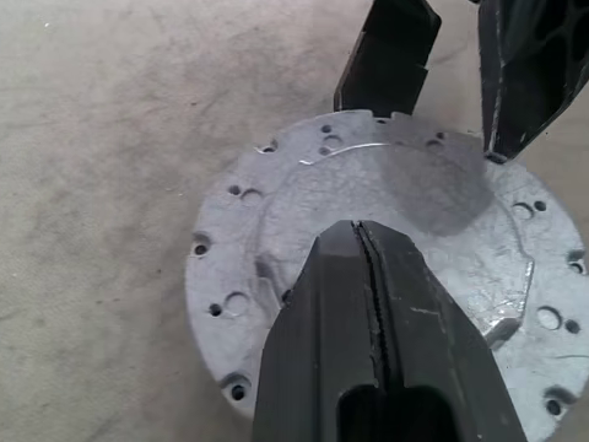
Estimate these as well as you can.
### How far into the scene is the surface at (39,241), counting from the camera? Round it.
~15 centimetres.

### How far into the scene is the surface at (158,17), counting from the camera? Round it.
~21 centimetres.

### How far into the scene is the surface at (174,1), counting from the camera? Round it.
~22 centimetres.

### How far into the scene is the surface at (307,25), counting from the camera? Round it.
~21 centimetres.

### How far into the scene is the surface at (201,30), counting from the camera? Round it.
~21 centimetres.

### How far into the scene is the surface at (80,209), counting from the camera? Round it.
~16 centimetres.

